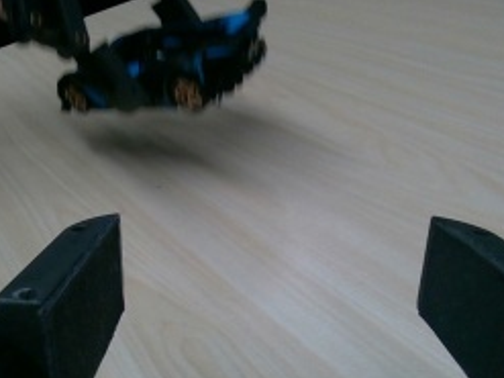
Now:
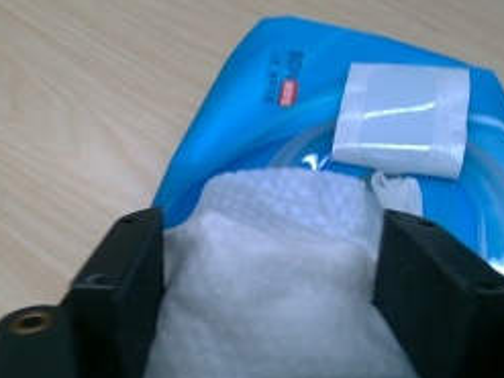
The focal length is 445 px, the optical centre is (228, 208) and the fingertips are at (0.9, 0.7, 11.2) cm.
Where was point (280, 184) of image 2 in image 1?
out of view
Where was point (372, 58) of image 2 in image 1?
out of view
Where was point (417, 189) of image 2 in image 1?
out of view
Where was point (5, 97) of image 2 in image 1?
[378, 154]
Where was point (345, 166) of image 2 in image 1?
out of view
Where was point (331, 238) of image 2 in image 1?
out of view
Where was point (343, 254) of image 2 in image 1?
out of view
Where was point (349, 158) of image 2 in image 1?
out of view
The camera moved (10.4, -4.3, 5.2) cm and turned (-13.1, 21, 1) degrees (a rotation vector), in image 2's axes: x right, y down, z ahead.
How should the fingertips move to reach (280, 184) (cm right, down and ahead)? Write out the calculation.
In image 1: out of view, so can't triangulate
Depth ≈ 12.2 cm
Right of the camera = (x − centre x) × depth / focal length = (280 − 228) × 12.2 / 445 = 1.4 cm
Down from the camera = (y − centre y) × depth / focal length = (184 − 208) × 12.2 / 445 = -0.7 cm
From the fingertips = (right, down, depth) − fingertips = (1.4, -0.7, 12.2) − (0.9, 0.7, 11.2) = (0.5, -1.4, 1.0) cm
Is that point where the fingertips would close? maybe
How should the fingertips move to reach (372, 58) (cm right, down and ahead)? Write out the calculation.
In image 1: out of view, so can't triangulate
Depth ≈ 15.9 cm
Right of the camera = (x − centre x) × depth / focal length = (372 − 228) × 15.9 / 445 = 5.1 cm
Down from the camera = (y − centre y) × depth / focal length = (58 − 208) × 15.9 / 445 = -5.4 cm
From the fingertips = (right, down, depth) − fingertips = (5.1, -5.4, 15.9) − (0.9, 0.7, 11.2) = (4.2, -6.1, 4.7) cm
Is that point where the fingertips would close? no
